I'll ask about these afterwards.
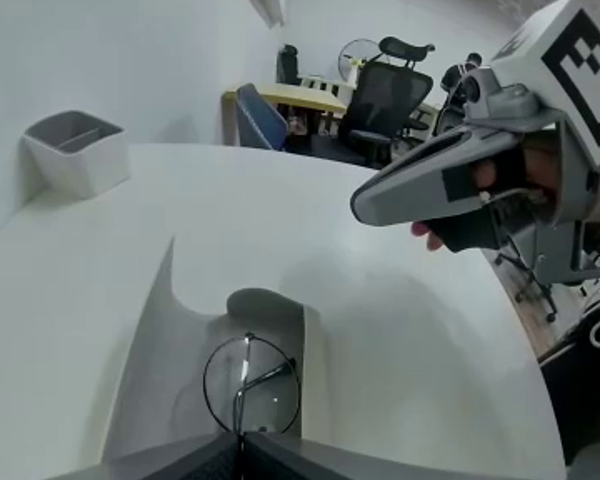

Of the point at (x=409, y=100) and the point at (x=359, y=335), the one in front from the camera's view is the point at (x=359, y=335).
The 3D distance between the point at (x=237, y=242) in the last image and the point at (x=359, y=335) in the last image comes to 0.13 m.
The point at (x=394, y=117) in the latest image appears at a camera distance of 1.30 m.
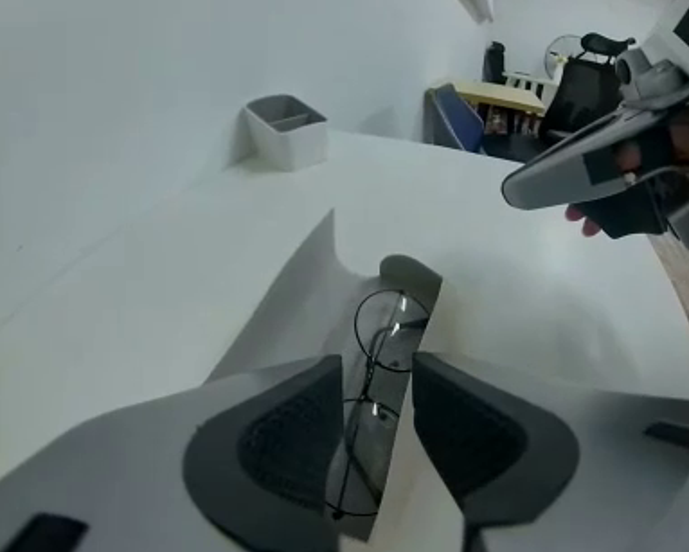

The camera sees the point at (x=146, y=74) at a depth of 0.22 m.
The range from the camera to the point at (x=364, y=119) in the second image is 0.69 m.
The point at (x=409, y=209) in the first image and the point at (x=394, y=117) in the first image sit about 1.37 m from each other.
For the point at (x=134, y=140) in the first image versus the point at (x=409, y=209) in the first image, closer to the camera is the point at (x=409, y=209) in the first image.
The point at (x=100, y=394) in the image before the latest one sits 0.09 m from the camera.
